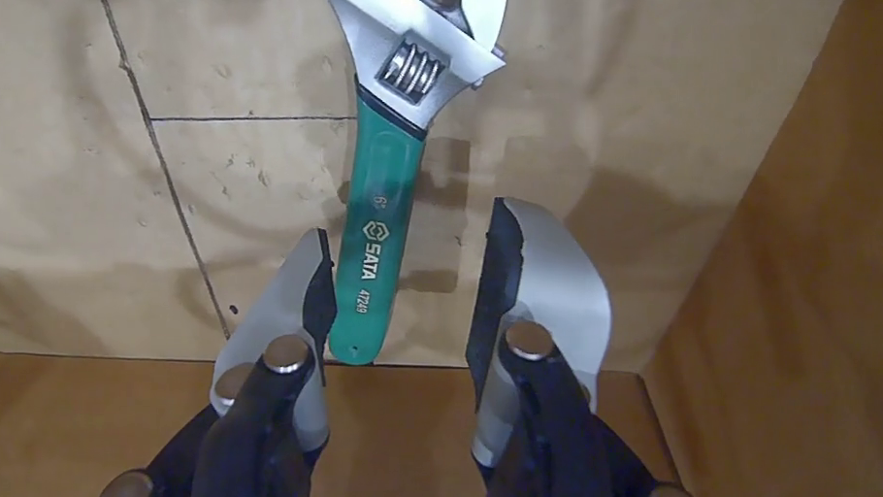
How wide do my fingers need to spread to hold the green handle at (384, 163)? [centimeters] Around 1.8 cm across.
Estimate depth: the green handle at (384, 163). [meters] Somewhere near 0.125 m.
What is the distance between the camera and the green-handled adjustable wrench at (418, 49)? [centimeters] About 10.7 cm from the camera.
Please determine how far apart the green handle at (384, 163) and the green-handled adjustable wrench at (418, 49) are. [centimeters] Around 3.1 cm, point to point.
